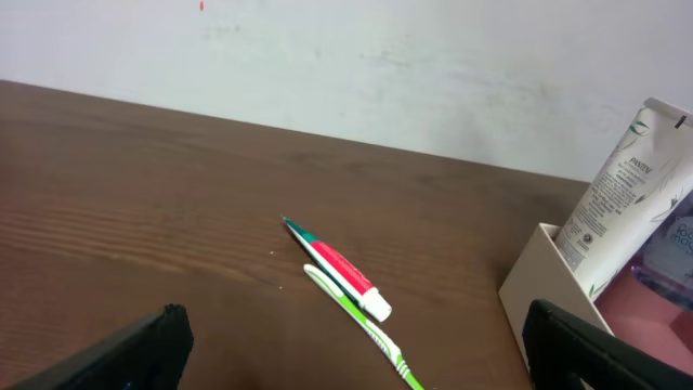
Which way should the camera pan to push the tube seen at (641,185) further from the centre of the view, left or right? -> left
To crop the red-green toothpaste out of this picture while leaving the tube in, which edge, right or left, should the crop come from? -> left
Scrolling through this picture from its lower end, which of the tube or the red-green toothpaste do you come across first? -> the red-green toothpaste
